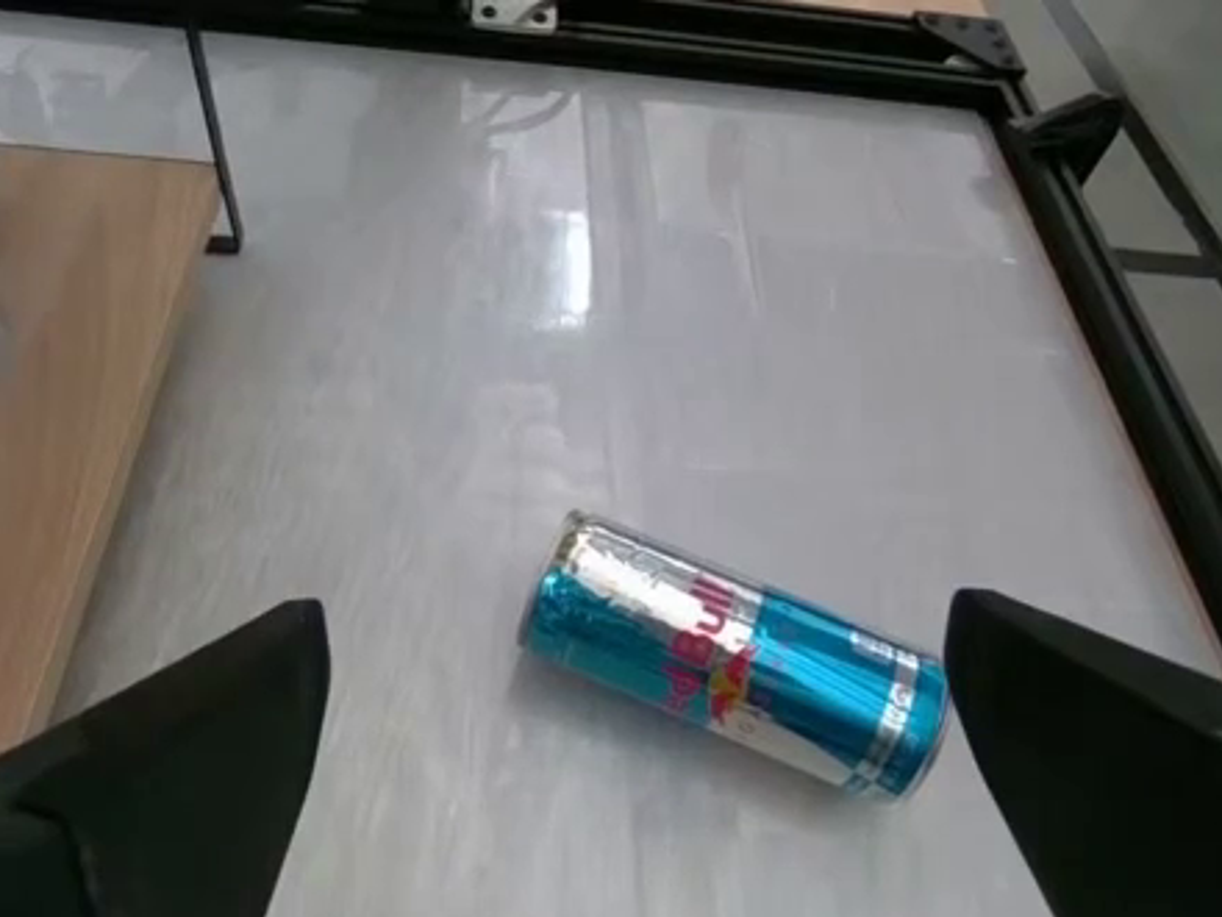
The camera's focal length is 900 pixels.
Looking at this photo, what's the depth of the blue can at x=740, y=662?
approximately 28.8 cm

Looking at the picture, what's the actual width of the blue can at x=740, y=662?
approximately 5.0 cm

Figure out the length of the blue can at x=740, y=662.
approximately 13.5 cm

